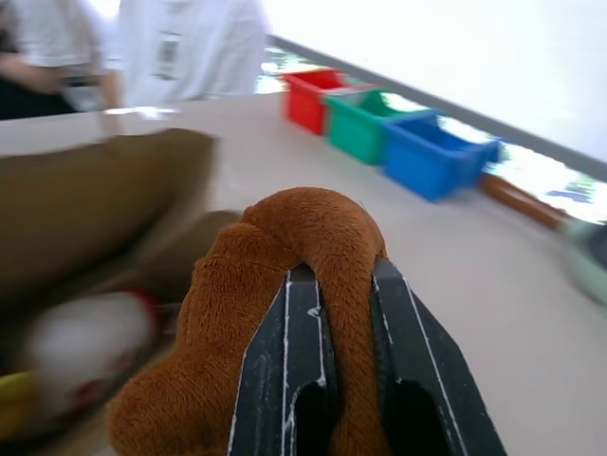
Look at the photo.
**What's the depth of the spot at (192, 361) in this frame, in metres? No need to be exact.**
0.10m.

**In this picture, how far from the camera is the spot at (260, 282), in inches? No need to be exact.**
4in.

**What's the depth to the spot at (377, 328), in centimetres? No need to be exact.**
7cm.

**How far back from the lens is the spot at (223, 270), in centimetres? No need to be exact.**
11cm.

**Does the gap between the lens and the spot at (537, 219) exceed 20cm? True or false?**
True.

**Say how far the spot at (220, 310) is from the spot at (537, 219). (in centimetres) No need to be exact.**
50cm.

